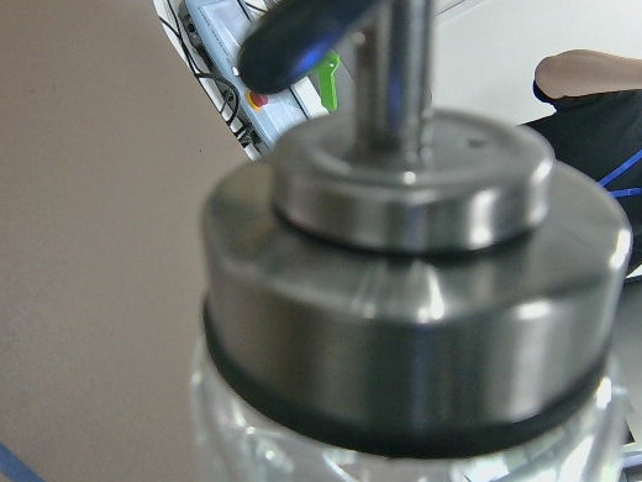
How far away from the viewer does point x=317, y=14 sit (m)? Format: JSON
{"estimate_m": 0.173}
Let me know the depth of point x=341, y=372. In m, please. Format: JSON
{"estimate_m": 0.217}
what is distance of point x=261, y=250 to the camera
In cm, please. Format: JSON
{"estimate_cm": 24.2}
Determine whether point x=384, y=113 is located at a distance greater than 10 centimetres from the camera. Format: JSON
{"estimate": true}
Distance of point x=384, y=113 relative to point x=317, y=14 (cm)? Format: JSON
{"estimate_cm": 7.8}
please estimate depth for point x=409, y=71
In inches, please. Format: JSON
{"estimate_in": 9.1}
